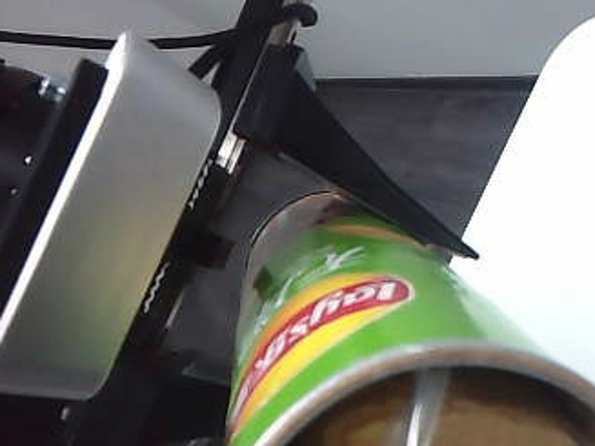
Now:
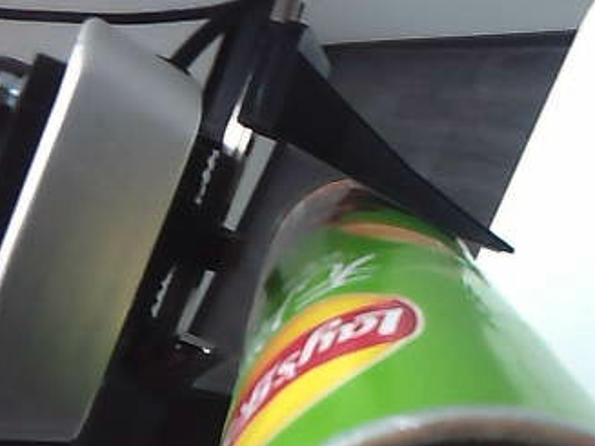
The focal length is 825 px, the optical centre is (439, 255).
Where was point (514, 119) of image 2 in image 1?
[471, 160]
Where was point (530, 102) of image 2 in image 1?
[487, 145]
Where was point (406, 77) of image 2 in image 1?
[366, 115]
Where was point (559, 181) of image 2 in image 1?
[516, 217]
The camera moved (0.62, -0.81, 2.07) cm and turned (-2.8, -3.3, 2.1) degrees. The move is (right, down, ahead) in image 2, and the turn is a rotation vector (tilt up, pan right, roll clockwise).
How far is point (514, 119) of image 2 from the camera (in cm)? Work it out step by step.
Same point in image 1: (471, 160)
Lens distortion: small
Without the rotation = (471, 160) rotated by (2.8, 3.3, -2.1) degrees = (515, 116)
Parallax in y = 116 - 119 = -3 px, too small to triangulate
Estimated depth ≈ 211.4 cm
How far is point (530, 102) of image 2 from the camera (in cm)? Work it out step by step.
Same point in image 1: (487, 145)
Lens distortion: small
Without the rotation = (487, 145) rotated by (2.8, 3.3, -2.1) degrees = (531, 100)
Parallax in y = 100 - 102 = -2 px, too small to triangulate
Estimated depth ≈ 208.2 cm
